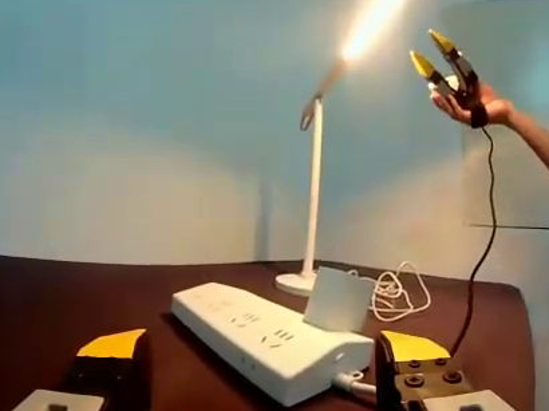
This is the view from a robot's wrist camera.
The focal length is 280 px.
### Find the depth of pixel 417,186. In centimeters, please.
78.4 centimeters

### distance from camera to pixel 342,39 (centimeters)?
103.8 centimeters

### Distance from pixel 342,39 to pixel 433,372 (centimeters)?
125.3 centimeters

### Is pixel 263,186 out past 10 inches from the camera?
Yep

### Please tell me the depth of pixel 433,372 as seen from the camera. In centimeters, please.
7.1 centimeters

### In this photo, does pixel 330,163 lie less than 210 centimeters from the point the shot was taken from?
Yep

